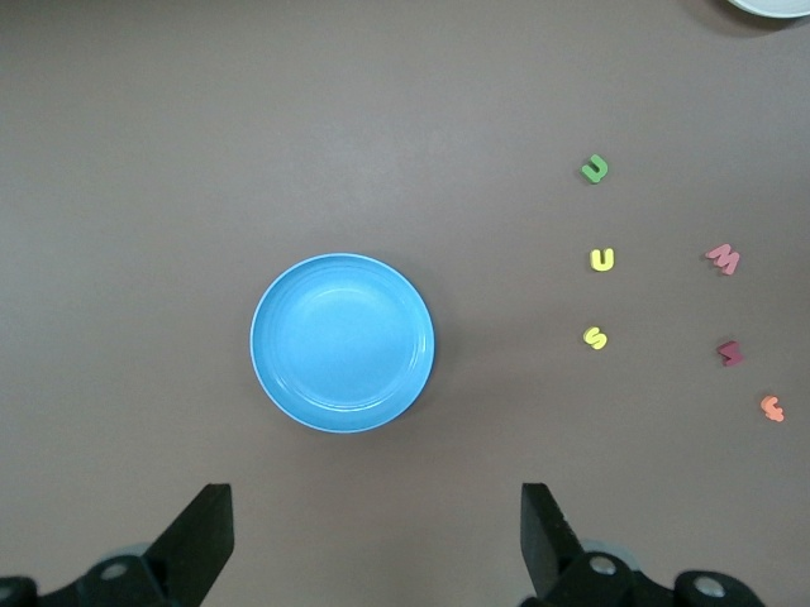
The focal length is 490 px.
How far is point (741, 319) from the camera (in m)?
0.556
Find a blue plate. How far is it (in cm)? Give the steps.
Location: (342, 331)
Edges: (251, 343), (433, 343)
Size in pixels = 433 - 251 = 182 px
Physical size: about 19.6 cm
Depth = focal length * physical size / size in pixels = 490 * 19.6 / 182 = 52.8 cm
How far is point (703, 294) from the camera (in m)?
0.551
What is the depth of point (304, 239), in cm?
53.5
